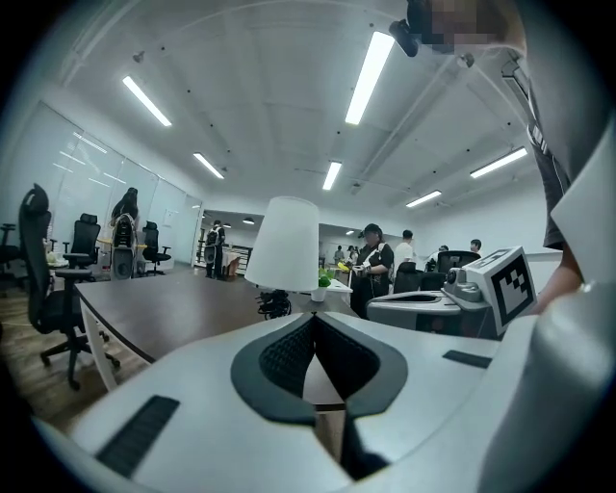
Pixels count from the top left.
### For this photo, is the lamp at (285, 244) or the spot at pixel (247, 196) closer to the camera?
Should be the lamp at (285, 244).

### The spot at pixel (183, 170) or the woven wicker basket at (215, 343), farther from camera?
I can't spot any woven wicker basket.

